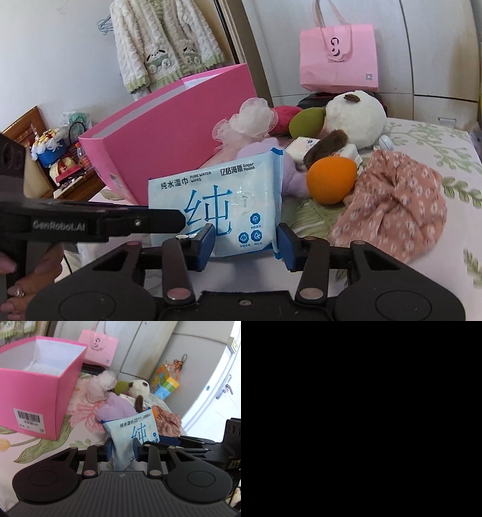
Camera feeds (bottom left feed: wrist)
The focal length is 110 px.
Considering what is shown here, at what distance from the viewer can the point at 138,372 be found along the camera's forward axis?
111.1 cm

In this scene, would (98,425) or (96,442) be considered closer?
(96,442)

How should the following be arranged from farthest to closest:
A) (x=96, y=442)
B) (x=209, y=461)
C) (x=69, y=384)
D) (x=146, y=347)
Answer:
1. (x=146, y=347)
2. (x=96, y=442)
3. (x=69, y=384)
4. (x=209, y=461)

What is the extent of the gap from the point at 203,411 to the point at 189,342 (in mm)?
593

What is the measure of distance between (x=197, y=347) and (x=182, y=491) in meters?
0.968

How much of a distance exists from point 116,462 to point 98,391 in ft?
0.552

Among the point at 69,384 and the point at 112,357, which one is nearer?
the point at 69,384

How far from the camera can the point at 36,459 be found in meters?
0.116

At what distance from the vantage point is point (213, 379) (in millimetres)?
513

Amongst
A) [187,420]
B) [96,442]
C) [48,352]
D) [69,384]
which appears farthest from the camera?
[187,420]

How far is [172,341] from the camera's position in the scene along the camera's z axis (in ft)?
2.946

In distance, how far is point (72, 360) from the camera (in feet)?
1.040

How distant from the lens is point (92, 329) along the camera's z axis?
71.5 cm

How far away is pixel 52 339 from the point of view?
251 mm

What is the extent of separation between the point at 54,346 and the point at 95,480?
1.297ft

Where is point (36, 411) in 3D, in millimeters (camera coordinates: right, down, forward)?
(-103, -3, 108)

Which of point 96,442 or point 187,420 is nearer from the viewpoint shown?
point 96,442

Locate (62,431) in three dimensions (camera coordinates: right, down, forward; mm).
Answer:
(-101, 31, 174)

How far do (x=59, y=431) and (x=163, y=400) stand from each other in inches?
35.21

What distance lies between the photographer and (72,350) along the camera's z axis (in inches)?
11.63

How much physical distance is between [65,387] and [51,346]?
0.913 ft

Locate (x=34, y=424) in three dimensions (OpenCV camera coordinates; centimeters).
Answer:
(-12.0, 1.4, 12.0)

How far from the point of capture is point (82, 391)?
11.43 inches
